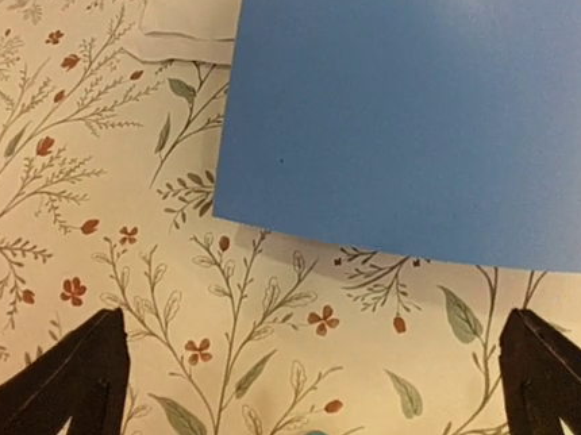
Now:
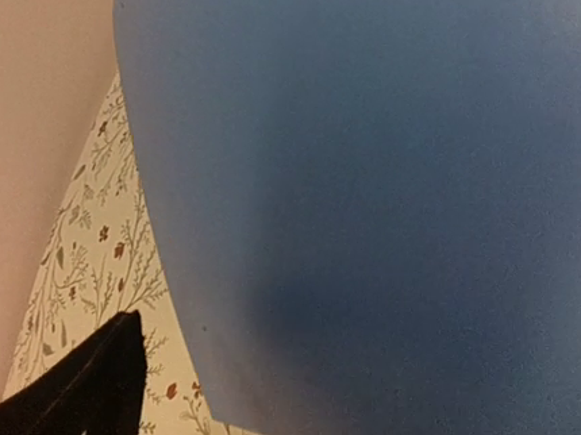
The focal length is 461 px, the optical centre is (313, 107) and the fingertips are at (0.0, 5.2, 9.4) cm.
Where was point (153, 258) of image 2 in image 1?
[114, 89]
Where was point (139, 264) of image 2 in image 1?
[94, 86]
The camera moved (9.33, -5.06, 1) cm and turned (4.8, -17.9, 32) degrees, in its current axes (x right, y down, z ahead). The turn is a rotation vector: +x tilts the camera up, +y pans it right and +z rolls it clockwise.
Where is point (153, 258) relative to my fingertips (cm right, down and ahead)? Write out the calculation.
Same point in image 1: (114, 89)
Lens distortion: noticeable, but triangulation still works here
Corrected for the turn = (114, 89) rotated by (-4.8, 17.9, -32) degrees = (290, 189)
Parallax in x = 290 − 153 = 137 px
Pixels from centre = 290 − 313 = -23 px
Depth = (focal length × move right − pixels from centre × move ahead) / parallax = (461 × 9.33 − (-23) × 1) / 137 = (4301.13 − (-23)) / 137 = 4324.13 / 137 = 31.6 cm
Right of the camera ≈ -11.8 cm
Down from the camera ≈ 11.2 cm
Offset = (right, down, depth) − fingertips = (-11.8, 11.2, 31.6) − (0.0, 5.2, 9.4) = (-11.8, 6.0, 22.2) cm
Between the fingers? no
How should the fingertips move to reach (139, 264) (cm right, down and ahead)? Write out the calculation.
Same point in image 1: (94, 86)
Lens distortion: noticeable, but triangulation still works here
Corrected for the turn = (94, 86) rotated by (-4.8, 17.9, -32) degrees = (275, 196)
Parallax in x = 275 − 139 = 136 px
Pixels from centre = 275 − 313 = -38 px
Depth = (focal length × move right − pixels from centre × move ahead) / parallax = (461 × 9.33 − (-38) × 1) / 136 = (4301.13 − (-38)) / 136 = 4339.13 / 136 = 31.9 cm
Right of the camera ≈ -13.2 cm
Down from the camera ≈ 11.9 cm
Offset = (right, down, depth) − fingertips = (-13.2, 11.9, 31.9) − (0.0, 5.2, 9.4) = (-13.2, 6.7, 22.5) cm
Between the fingers? no
